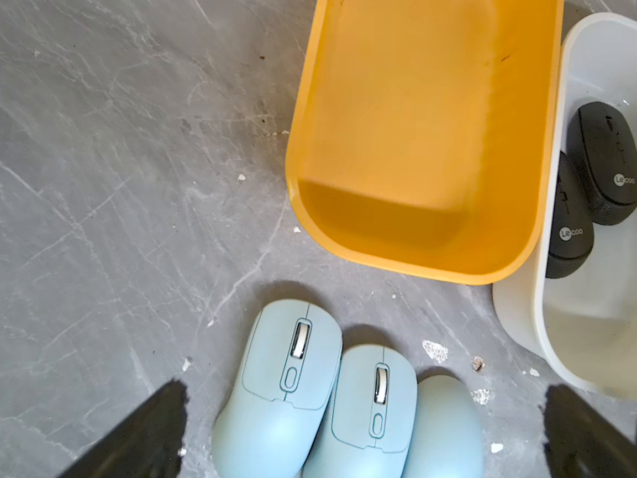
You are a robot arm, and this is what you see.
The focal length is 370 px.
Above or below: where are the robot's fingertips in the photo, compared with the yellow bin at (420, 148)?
Below

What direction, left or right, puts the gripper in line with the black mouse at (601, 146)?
Right

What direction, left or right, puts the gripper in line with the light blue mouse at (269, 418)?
Left

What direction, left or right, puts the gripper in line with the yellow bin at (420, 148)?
Right

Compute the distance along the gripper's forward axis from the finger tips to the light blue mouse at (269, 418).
Approx. 6.9 centimeters

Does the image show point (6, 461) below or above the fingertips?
Below

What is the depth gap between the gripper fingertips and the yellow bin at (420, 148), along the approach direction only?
Approx. 20.7 centimeters

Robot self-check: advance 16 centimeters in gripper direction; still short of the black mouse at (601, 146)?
Yes

